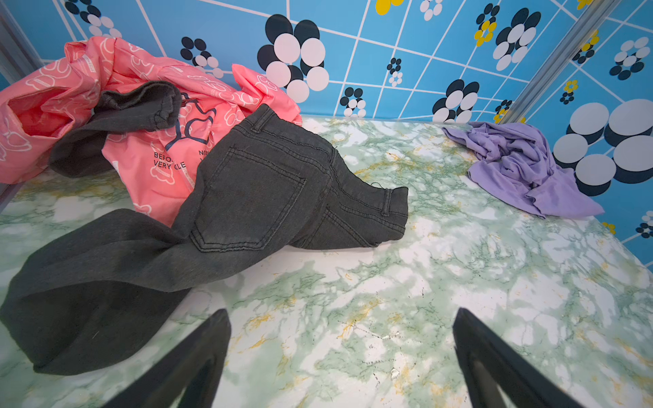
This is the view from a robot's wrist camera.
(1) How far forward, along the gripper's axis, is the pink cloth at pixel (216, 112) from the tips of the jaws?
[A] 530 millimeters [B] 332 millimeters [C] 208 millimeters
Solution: B
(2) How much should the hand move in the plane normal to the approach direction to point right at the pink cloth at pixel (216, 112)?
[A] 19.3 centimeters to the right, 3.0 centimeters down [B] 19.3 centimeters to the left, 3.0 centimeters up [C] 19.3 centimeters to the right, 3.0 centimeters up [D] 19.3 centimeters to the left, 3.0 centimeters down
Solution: B
